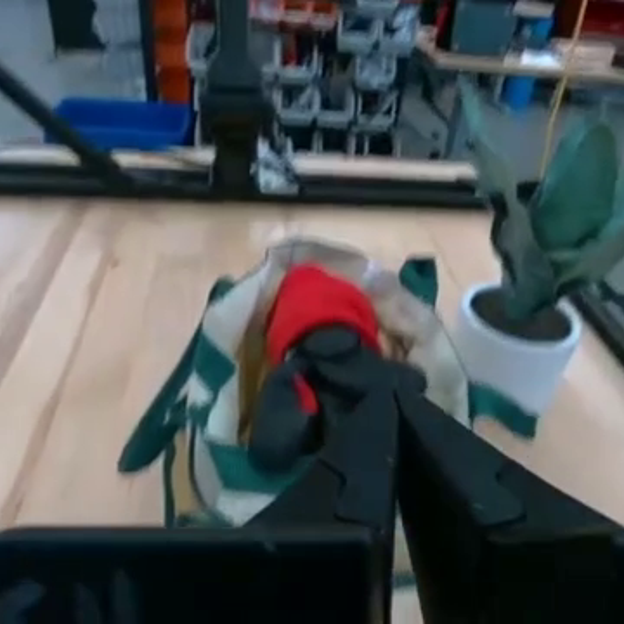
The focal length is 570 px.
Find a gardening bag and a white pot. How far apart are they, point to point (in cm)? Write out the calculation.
Gardening bag: pixel (219, 491), depth ≈ 23.4 cm
White pot: pixel (515, 364), depth ≈ 42.4 cm
Gap across the image ≈ 18.8 cm
Depth gap = 42.4 - 23.4 = 19.0 cm
Straight-line distance = sqrt(gap across the image^2 + depth gap^2) = sqrt(18.8^2 + 19.0^2) = 26.7 cm
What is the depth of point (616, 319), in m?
0.563
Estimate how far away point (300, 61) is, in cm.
222.8
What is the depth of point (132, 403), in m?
0.433
